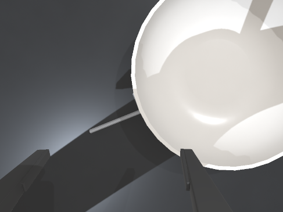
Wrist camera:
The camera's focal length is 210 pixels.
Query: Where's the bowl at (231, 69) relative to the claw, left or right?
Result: right
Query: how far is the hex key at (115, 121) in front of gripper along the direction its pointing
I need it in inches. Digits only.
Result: 3.0
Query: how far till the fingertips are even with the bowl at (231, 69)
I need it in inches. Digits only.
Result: 3.6
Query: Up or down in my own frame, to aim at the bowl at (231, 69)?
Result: up
